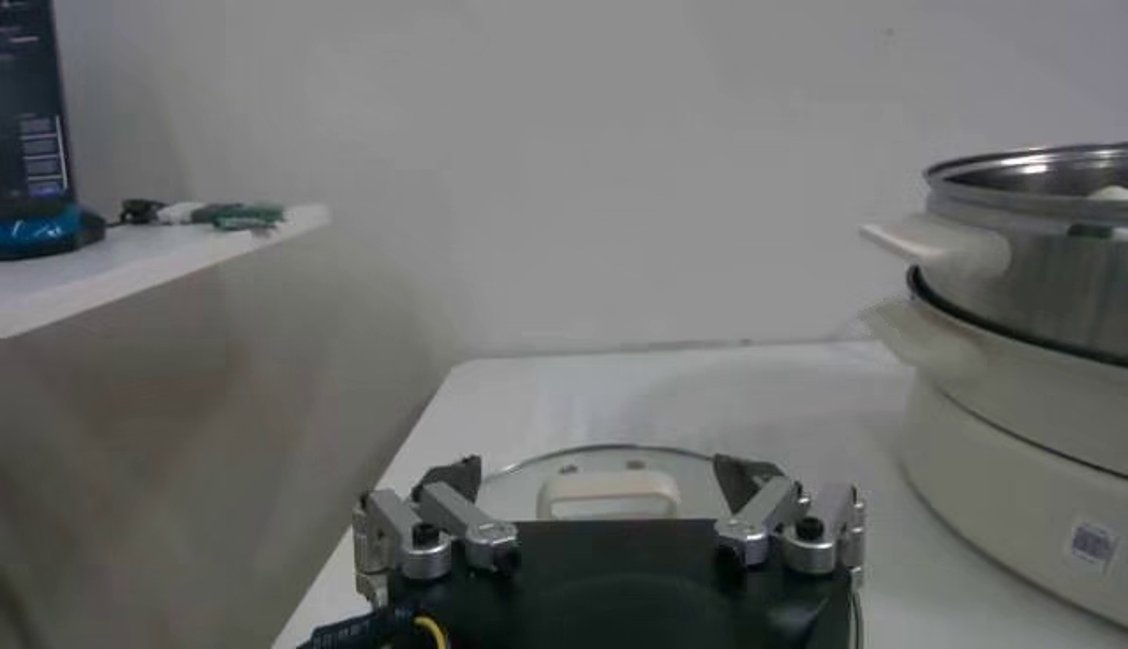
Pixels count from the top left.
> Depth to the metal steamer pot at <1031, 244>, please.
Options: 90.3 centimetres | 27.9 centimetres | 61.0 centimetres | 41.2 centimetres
27.9 centimetres
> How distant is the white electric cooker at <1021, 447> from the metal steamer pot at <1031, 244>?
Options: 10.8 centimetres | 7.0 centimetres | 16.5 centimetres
10.8 centimetres
